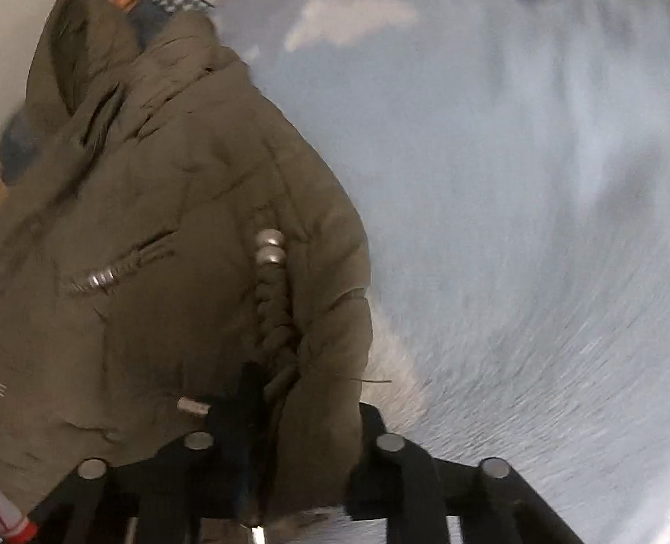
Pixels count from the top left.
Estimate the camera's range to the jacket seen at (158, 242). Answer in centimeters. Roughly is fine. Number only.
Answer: 16
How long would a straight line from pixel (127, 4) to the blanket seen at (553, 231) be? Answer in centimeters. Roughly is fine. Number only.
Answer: 80
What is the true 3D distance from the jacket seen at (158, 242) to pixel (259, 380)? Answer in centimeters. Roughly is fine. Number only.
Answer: 10
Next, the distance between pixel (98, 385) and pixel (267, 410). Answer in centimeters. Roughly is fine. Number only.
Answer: 10
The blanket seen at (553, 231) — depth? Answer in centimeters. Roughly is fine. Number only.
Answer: 12
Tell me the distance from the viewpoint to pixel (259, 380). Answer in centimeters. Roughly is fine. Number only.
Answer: 11
